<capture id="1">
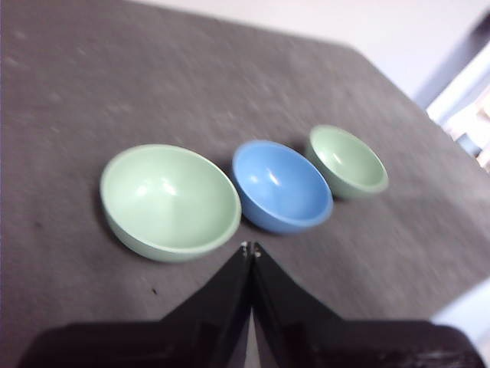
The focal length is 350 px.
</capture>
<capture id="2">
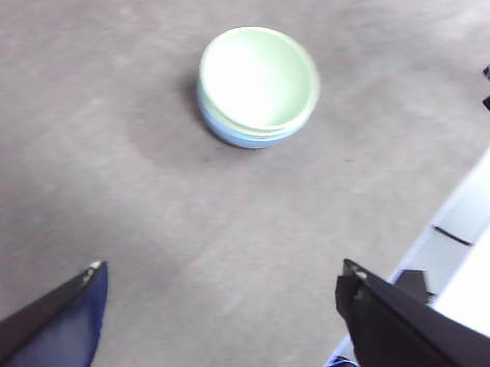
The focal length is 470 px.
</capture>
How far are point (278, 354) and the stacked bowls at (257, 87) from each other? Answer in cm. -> about 33.3 cm
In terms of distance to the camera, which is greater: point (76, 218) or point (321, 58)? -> point (321, 58)
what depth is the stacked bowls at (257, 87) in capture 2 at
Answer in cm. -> about 62.6 cm
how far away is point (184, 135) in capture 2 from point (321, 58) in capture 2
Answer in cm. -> about 24.6 cm
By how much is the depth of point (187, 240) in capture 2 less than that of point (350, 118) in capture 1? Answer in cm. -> 24.8 cm
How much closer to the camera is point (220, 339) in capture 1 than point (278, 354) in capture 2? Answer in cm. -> 41.8 cm
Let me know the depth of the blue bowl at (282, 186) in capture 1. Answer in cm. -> about 49.0 cm
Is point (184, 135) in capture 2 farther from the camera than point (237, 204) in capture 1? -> yep
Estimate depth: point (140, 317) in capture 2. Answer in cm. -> about 48.6 cm
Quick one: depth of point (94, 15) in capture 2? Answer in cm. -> about 66.6 cm
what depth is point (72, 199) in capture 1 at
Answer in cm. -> about 35.9 cm
